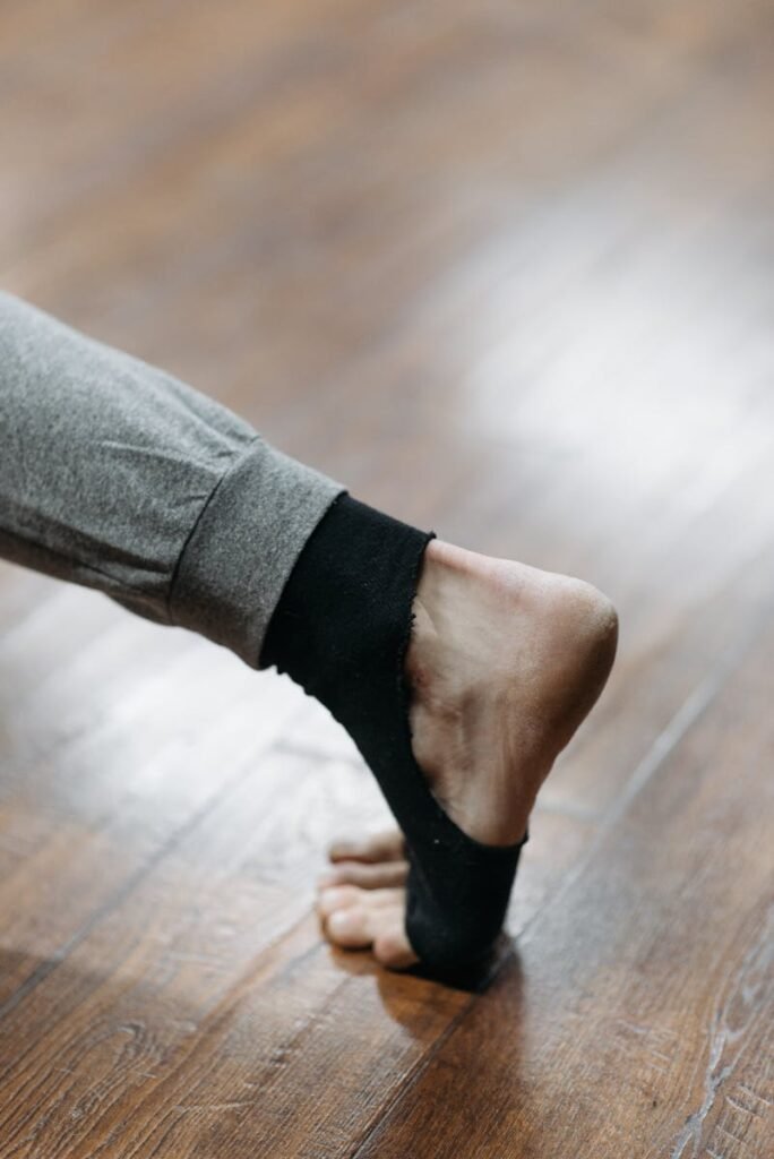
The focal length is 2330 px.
In the real world, the longest dimension of the toeless black sock near (375, 701) is about 22.6 centimeters.
Lengthwise, the pant cuff near (248, 547) comes in at around 9.3 centimeters.
The camera sees the pant cuff near (248, 547) at a depth of 108.3 centimeters.
